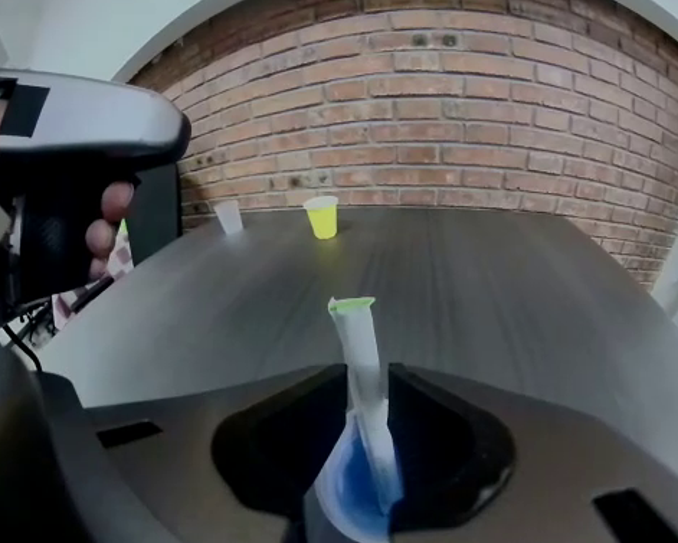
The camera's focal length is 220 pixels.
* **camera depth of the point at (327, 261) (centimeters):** 40
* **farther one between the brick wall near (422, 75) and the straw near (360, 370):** brick wall
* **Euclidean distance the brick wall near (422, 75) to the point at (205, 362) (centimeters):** 69
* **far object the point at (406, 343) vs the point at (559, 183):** point at (559, 183)
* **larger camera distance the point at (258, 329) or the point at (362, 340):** point at (258, 329)
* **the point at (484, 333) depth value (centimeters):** 22
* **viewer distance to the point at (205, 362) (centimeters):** 24
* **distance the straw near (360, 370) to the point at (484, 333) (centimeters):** 19
